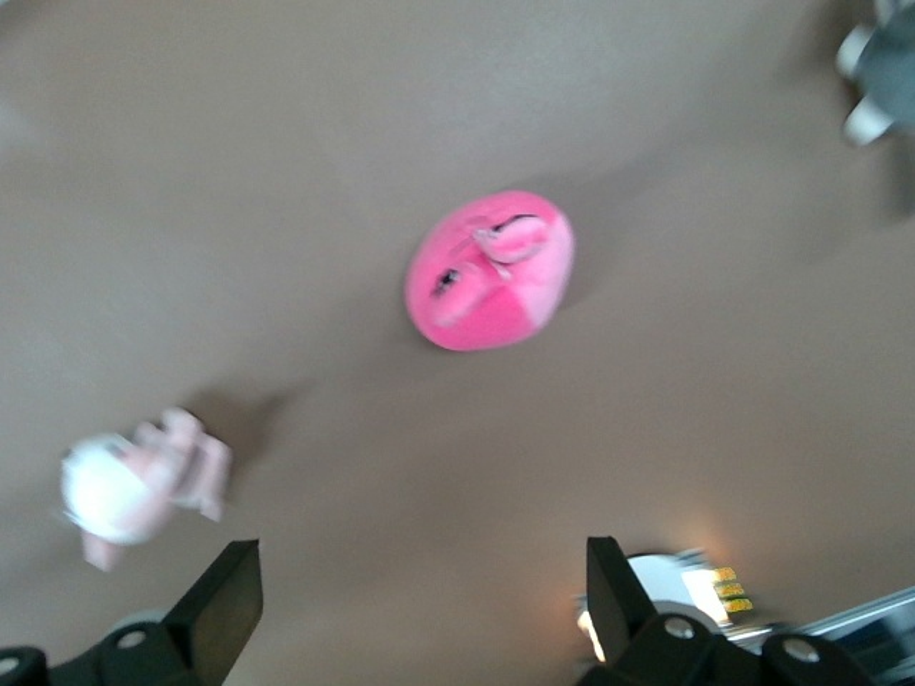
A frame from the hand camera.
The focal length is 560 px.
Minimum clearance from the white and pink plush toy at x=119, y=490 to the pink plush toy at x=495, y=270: 11.8 inches
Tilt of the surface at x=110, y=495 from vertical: 55°
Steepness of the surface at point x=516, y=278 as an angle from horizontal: 20°
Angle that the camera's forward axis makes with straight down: 17°
